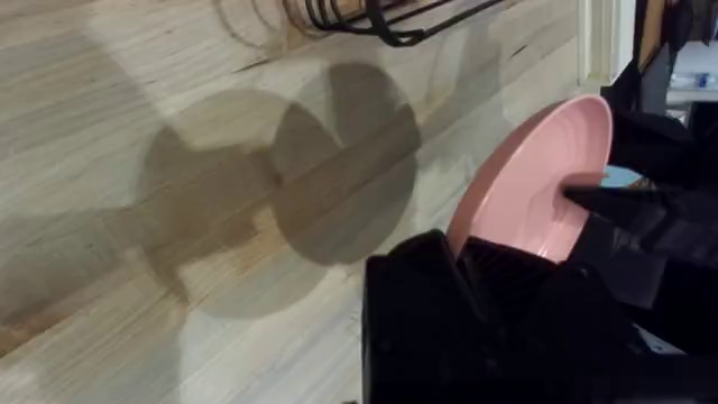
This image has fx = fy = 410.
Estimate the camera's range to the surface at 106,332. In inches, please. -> 10.0
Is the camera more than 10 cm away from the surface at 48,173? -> yes
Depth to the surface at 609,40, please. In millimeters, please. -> 680
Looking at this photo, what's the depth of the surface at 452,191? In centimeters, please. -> 50.8
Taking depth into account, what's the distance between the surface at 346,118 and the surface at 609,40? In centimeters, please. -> 57.3
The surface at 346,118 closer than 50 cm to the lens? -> yes
